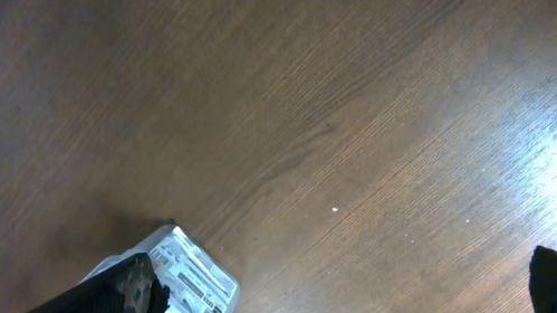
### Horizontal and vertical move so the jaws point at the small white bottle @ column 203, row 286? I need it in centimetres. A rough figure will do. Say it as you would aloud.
Left: thirteen centimetres; down: twenty-one centimetres.

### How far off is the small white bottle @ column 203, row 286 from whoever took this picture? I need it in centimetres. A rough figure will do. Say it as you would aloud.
Thirty-six centimetres.

